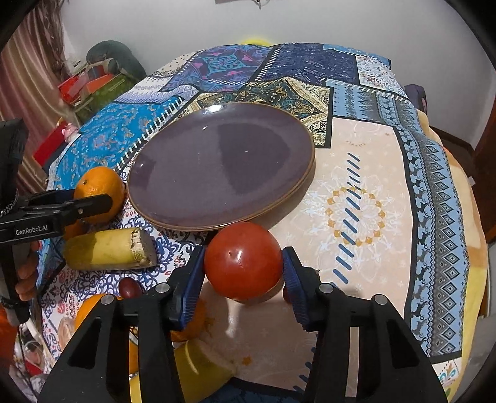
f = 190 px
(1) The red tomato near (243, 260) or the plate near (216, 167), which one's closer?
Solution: The red tomato.
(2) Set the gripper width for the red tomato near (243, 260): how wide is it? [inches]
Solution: 1.8 in.
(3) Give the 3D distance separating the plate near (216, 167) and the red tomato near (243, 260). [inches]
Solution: 4.5 in.
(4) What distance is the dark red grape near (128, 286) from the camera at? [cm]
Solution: 12.0 cm.
